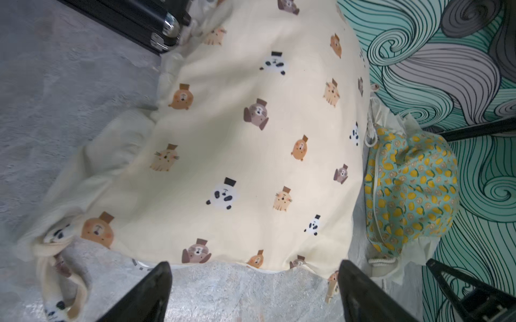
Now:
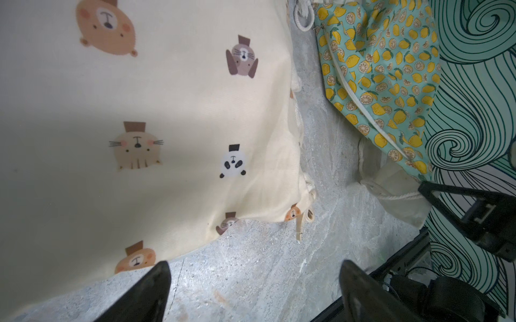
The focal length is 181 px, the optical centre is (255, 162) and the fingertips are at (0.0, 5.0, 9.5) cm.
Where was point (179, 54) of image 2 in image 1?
[317, 165]
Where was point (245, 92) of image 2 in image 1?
[335, 190]
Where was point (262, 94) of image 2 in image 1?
[342, 193]
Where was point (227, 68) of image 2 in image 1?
[333, 176]
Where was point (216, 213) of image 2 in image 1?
[292, 252]
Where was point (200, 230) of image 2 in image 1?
[282, 259]
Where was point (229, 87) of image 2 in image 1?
[330, 185]
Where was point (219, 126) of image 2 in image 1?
[316, 203]
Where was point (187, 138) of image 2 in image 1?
[301, 203]
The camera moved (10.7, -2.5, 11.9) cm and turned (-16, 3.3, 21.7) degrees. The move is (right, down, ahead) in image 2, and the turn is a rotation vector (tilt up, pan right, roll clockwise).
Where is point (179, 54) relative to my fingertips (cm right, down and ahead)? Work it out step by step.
Same point in image 1: (317, 165)
Lens distortion: small
Without the rotation = (317, 165) rotated by (16, -3.3, -21.7) degrees = (296, 92)
Shift in x = 296 − 179 = 117 px
Pixels from centre = 296 − 255 = 41 px
Depth = (focal length × move right − pixels from centre × move ahead) ÷ shift = (181 × 10.7 − 41 × 11.9) ÷ 117 = (1936.7 − 487.9) ÷ 117 = 1448.8 ÷ 117 = 12.4 cm
Right of the camera ≈ -5.2 cm
Down from the camera ≈ -7.0 cm
From the fingertips = (right, down, depth) − fingertips = (-5.2, -7.0, 12.4) − (0.0, 5.0, 9.5) = (-5.2, -12.0, 2.9) cm
Is that point where the fingertips would close? no
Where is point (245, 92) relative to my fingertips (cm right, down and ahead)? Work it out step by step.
Same point in image 1: (335, 190)
Lens distortion: small
Without the rotation = (335, 190) rotated by (16, -3.3, -21.7) degrees = (319, 111)
Shift in x = 319 − 245 = 74 px
Pixels from centre = 319 − 255 = 64 px
Depth = (focal length × move right − pixels from centre × move ahead) ÷ shift = (181 × 10.7 − 64 × 11.9) ÷ 74 = (1936.7 − 761.6) ÷ 74 = 1175.1 ÷ 74 = 15.9 cm
Right of the camera ≈ -0.8 cm
Down from the camera ≈ -5.8 cm
From the fingertips = (right, down, depth) − fingertips = (-0.8, -5.8, 15.9) − (0.0, 5.0, 9.5) = (-0.8, -10.8, 6.4) cm
Is that point where the fingertips would close? no
